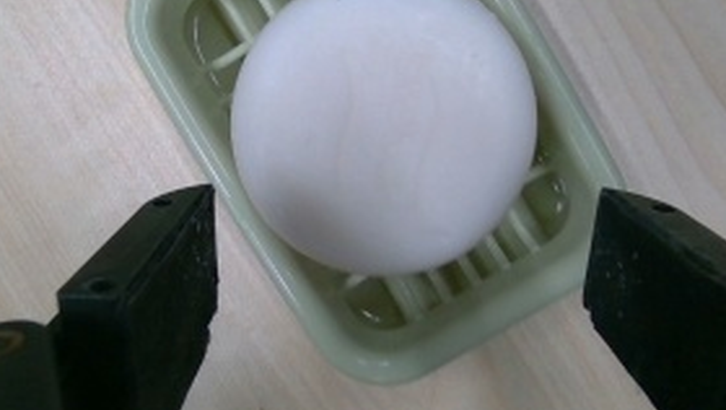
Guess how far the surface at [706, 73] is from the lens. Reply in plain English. That's 16.0 cm.
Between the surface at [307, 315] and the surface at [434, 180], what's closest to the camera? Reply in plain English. The surface at [434, 180], it seems.
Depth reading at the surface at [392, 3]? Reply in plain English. About 11.0 cm.
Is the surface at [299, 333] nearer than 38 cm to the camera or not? Yes.
